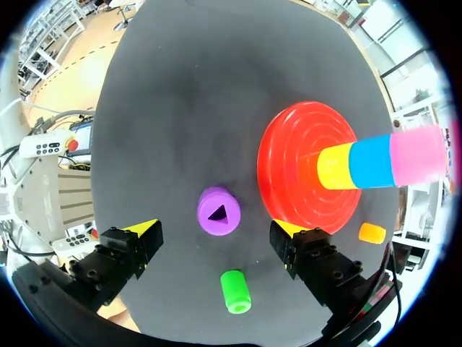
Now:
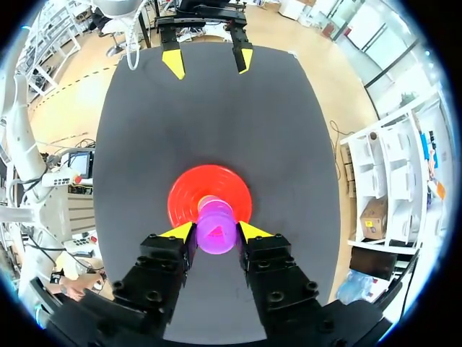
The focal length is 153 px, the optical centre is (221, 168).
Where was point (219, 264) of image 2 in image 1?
hidden
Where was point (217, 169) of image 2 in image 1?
[330, 109]
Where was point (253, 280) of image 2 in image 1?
on the gripper
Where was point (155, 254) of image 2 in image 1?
on the gripper
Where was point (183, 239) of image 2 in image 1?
on the gripper
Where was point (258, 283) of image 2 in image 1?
on the gripper
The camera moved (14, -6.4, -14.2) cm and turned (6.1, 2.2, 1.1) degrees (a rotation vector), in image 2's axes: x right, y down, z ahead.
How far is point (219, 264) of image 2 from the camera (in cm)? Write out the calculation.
Match in image 1: hidden, so can't triangulate
Estimated depth ≈ 28.8 cm
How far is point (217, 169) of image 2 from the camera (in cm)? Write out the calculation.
Match in image 1: (330, 109)
Lens distortion: too large to triangulate
Estimated depth ≈ 30.2 cm
